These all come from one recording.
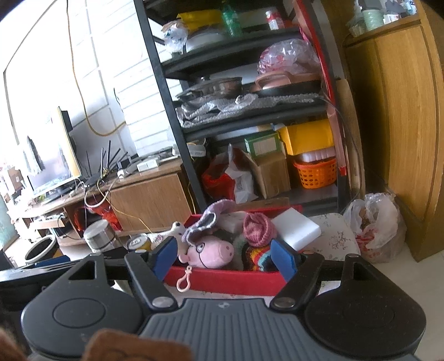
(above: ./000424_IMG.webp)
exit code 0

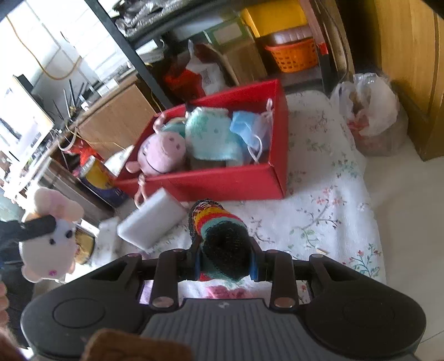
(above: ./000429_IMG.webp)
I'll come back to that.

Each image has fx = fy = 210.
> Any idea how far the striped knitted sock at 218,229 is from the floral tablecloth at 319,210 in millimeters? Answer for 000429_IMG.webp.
160
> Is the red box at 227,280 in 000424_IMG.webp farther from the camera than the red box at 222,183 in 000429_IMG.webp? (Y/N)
Y
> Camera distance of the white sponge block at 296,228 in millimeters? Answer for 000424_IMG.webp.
337
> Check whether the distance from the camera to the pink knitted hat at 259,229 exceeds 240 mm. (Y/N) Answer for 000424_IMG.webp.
Y
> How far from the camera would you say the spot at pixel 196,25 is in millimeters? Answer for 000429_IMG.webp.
704
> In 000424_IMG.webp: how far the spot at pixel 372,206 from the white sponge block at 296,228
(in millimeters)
430
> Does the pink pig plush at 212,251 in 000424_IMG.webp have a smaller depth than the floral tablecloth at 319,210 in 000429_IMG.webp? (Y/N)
N
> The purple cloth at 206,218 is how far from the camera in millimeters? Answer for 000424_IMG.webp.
337
